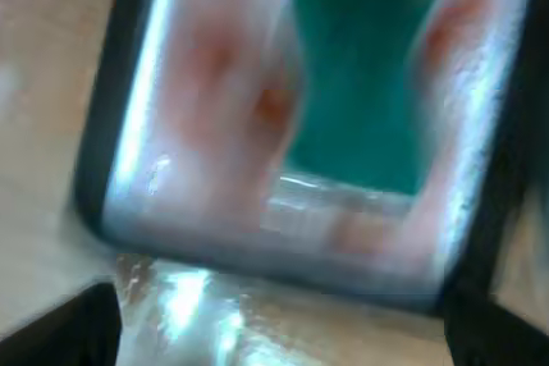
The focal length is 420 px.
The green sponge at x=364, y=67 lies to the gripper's right.
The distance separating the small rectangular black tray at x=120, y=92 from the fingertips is 135 mm.
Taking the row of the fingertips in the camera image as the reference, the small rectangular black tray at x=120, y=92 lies above it.
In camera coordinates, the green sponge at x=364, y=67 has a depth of 204 mm.
